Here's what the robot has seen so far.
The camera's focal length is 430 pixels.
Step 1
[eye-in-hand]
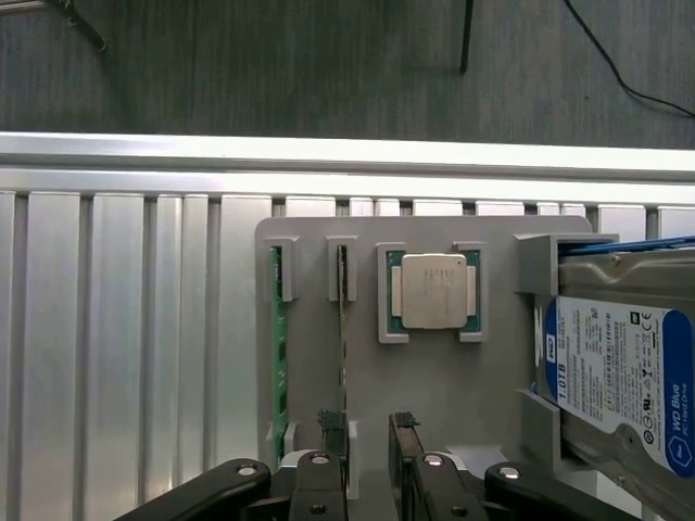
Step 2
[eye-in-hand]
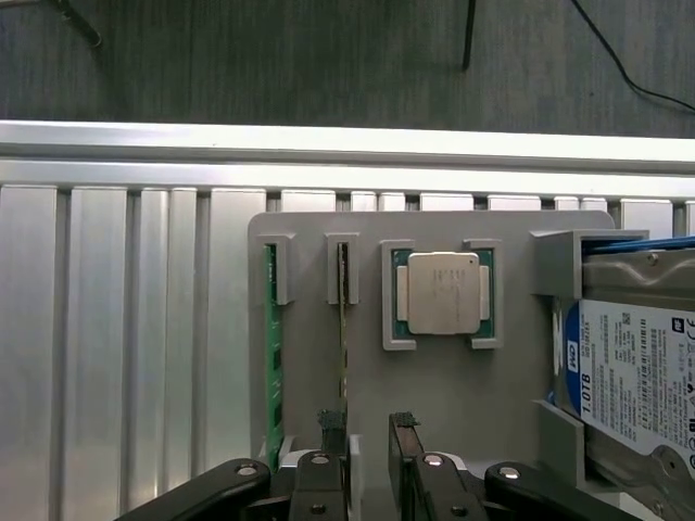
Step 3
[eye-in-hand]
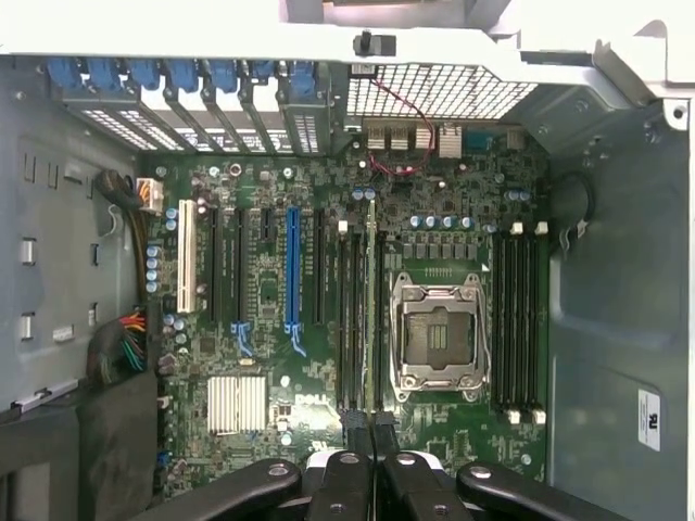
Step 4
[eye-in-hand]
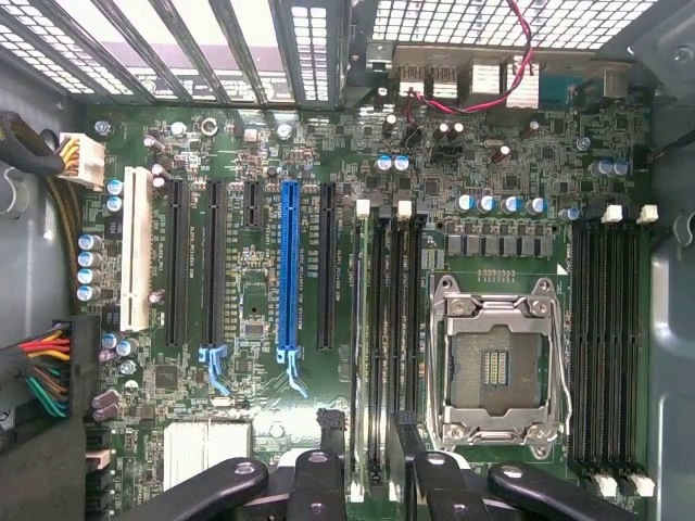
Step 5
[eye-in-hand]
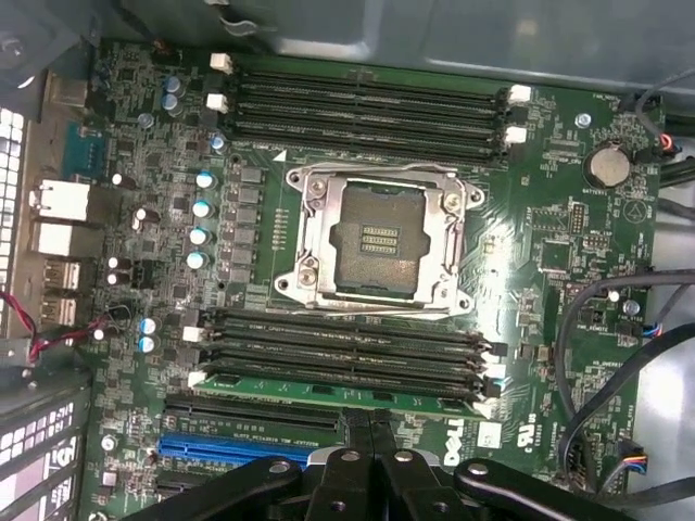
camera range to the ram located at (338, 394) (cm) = 20.3
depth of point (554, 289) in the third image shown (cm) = 34.3
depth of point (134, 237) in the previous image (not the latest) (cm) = 22.0
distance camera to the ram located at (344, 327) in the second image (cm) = 23.4
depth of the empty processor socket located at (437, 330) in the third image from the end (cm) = 34.1
